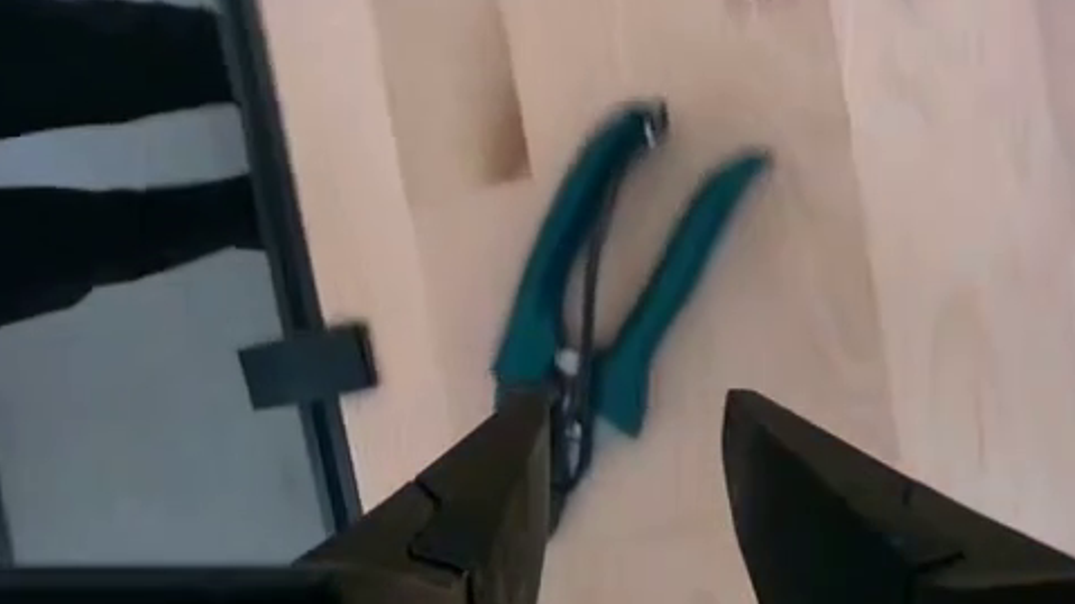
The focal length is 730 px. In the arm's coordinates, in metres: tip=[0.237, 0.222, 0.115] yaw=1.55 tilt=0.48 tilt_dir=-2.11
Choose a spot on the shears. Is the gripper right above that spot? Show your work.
Shears: pixel (674, 279)
Spot straight below the gripper: (758, 316)
Offset right in the image ≈ -0.020 m
Offset up in the image ≈ 0.012 m
Image right, in the arm's axes = (cos(yaw), sin(yaw)) = (cos(1.55), sin(1.55)) = (0.021, 1.000)
Image up, in the arm's axes = (-sin(yaw), cos(yaw)) = (-1.000, 0.021)
Move = offset right × image right + offset up × image up = -0.020 × (0.021, 1.000) + 0.012 × (-1.000, 0.021) = (-0.012, -0.020) m
Target = tip + move = (0.237, 0.222) + (-0.012, -0.020) = (0.225, 0.202) m
Length of the move = √((-0.012)² + (-0.020)²) = 0.023 m
Lined up (within 0.02 m)? 0.023 ≥ 0.02, so no
